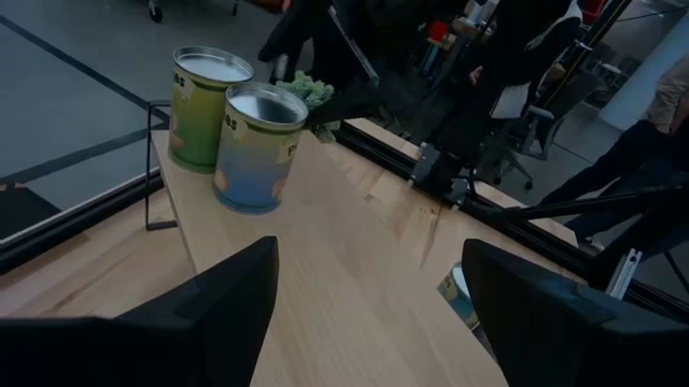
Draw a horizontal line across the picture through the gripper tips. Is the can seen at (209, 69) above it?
Yes

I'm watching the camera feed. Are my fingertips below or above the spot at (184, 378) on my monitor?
Above

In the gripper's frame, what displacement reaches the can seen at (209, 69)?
Left: 5.2 in, up: 2.2 in, forward: 8.9 in

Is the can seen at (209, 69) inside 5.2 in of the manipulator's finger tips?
No

